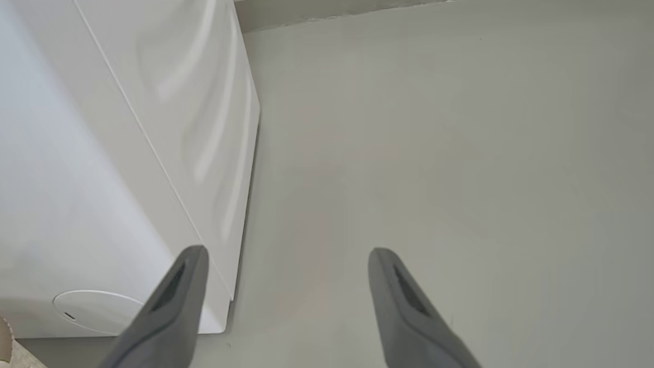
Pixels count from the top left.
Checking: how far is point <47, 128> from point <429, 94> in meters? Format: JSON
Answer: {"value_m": 0.544}
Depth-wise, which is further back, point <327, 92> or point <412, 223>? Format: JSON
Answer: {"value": "point <327, 92>"}
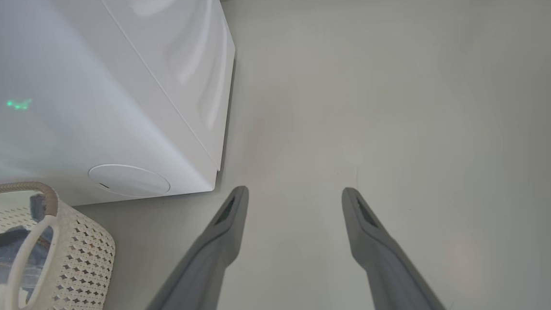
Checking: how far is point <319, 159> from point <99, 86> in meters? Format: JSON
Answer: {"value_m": 0.294}
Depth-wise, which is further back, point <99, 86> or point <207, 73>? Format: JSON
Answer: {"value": "point <207, 73>"}
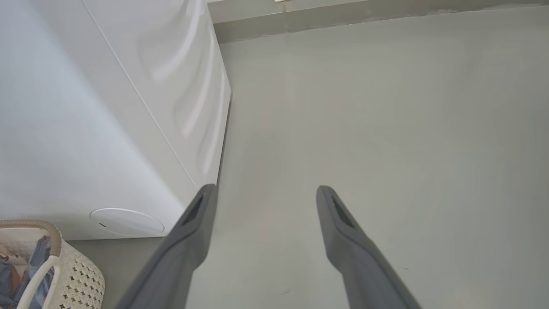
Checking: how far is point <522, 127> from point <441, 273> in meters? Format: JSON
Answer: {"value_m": 0.329}
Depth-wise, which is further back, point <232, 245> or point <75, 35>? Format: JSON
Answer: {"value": "point <232, 245>"}
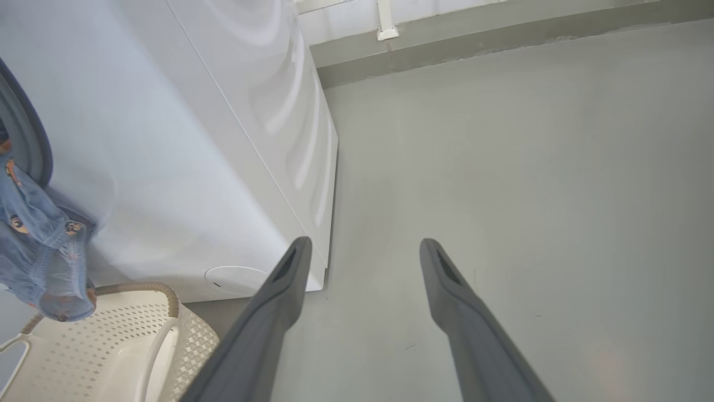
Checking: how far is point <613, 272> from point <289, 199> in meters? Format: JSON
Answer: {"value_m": 0.429}
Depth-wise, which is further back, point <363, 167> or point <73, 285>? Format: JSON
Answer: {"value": "point <363, 167>"}
